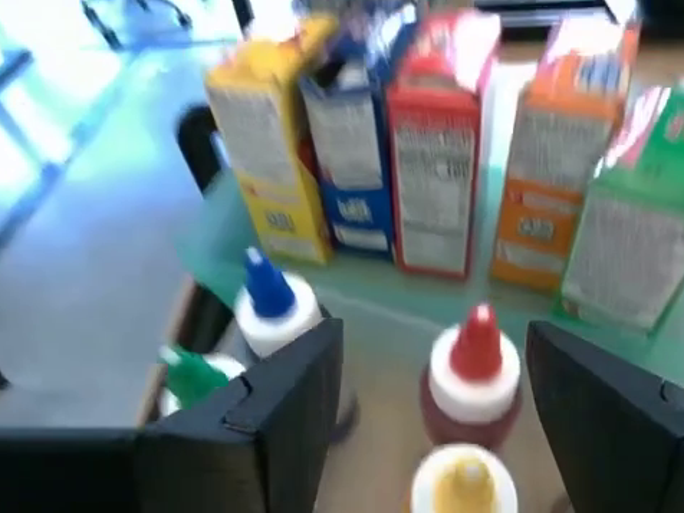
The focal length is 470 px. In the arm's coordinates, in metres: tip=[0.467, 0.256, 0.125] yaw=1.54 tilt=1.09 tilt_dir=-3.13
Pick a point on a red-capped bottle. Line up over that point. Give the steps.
Red-capped bottle: pixel (474, 378)
Spot straight below the gripper: (435, 411)
Offset right in the image: about 0.012 m
Offset up in the image: about 0.005 m
Image right, in the arm's axes = (cos(yaw), sin(yaw)) = (cos(1.54), sin(1.54)) = (0.031, 1.000)
Image up, in the arm's axes = (-sin(yaw), cos(yaw)) = (-1.000, 0.031)
Move = offset right * image right + offset up * image up = 0.012 * (0.031, 1.000) + 0.005 * (-1.000, 0.031) = (-0.005, 0.012) m
Goal = tip + move = (0.467, 0.256) + (-0.005, 0.012) = (0.462, 0.268) m
Distance to move = sqrt((-0.005)^2 + 0.012^2) = 0.013 m
Lined up before the move (within 0.02 m)? 0.013 < 0.02, so yes
